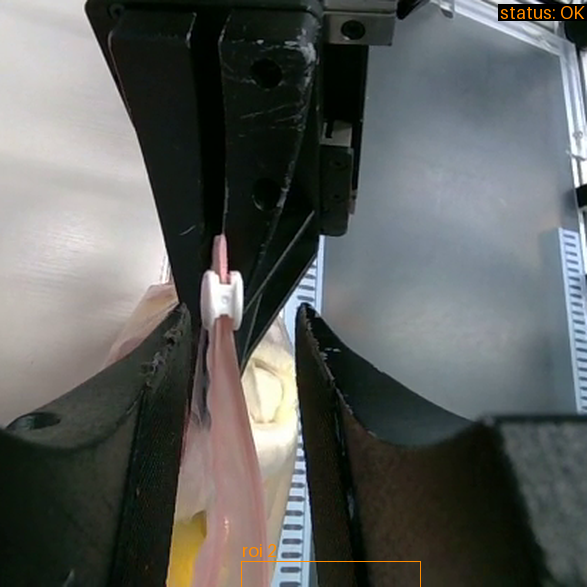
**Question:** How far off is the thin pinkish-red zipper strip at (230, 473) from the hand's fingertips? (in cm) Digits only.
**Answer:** 4.4

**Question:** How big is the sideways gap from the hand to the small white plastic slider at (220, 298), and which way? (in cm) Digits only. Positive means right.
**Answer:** -0.6

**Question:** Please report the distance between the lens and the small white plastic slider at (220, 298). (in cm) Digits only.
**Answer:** 15.7

